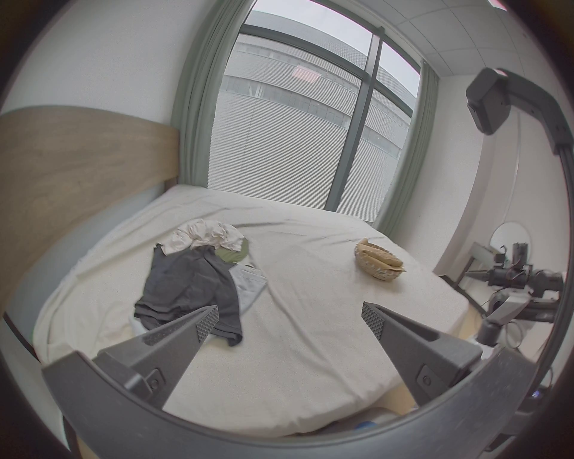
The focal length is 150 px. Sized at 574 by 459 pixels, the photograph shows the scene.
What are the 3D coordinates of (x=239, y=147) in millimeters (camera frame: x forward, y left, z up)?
(1298, 434, 759)

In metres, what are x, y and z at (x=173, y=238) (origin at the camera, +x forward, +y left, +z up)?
(0.461, 0.388, -0.031)

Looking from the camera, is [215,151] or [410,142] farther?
[410,142]

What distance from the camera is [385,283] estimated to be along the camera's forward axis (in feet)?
2.057

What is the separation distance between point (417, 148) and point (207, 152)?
2.382 metres

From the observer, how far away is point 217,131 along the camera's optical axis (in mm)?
1186

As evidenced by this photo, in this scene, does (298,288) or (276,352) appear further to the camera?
(298,288)

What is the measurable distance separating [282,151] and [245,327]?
4.833 feet

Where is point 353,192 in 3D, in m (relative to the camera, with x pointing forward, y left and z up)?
(1.683, -0.773, 0.425)

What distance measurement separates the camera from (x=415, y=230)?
167.0 cm

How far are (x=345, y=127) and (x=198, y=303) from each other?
1912 millimetres

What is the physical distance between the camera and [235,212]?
934 mm

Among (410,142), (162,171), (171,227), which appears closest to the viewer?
(171,227)

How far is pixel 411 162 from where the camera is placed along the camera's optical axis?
5.044 feet

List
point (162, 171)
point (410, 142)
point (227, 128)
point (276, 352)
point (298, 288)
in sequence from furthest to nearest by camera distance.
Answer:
point (410, 142), point (227, 128), point (162, 171), point (298, 288), point (276, 352)

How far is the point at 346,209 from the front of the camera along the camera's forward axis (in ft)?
5.765

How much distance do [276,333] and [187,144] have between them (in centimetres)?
141.6

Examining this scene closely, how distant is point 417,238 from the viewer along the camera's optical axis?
163.7cm

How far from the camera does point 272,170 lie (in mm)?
1466

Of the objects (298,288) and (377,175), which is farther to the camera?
(377,175)

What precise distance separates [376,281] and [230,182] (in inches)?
55.36

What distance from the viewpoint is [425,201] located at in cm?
155.3

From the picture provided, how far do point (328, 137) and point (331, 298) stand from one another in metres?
1.569
